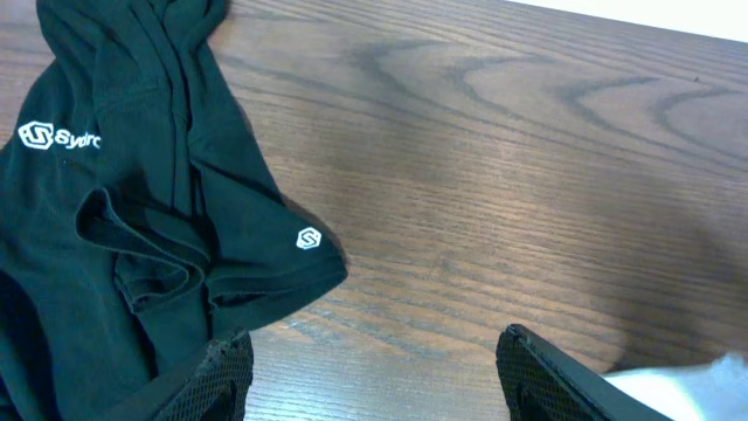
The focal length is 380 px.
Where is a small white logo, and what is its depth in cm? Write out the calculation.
Pixel: (37, 133)
Edge pixels: (18, 132), (98, 144)
Size in the image = sqrt((98 - 18)^2 + (144 - 132)^2) = 81 px
Real size: about 6.0 cm
Distance from the camera = focal length * real size / size in the image = 380 * 6.0 / 81 = 28.1 cm
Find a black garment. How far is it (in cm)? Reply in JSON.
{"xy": [159, 253], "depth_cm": 25.4}
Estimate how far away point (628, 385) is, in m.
0.294
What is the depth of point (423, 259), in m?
0.310
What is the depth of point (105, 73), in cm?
29.7
